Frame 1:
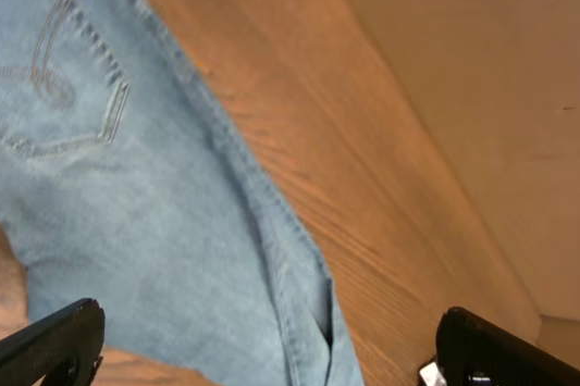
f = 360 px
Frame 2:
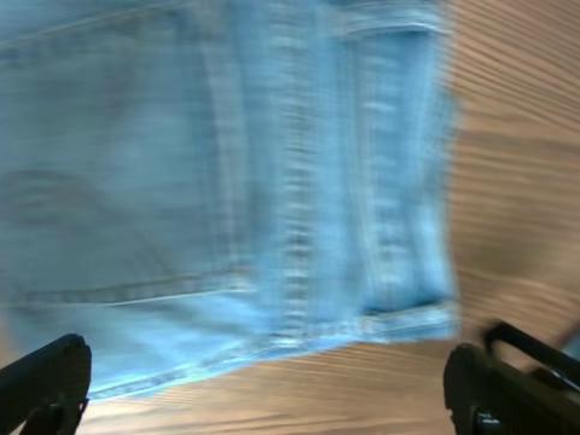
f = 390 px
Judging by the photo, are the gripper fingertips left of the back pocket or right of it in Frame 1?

right

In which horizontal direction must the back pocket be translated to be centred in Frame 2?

right

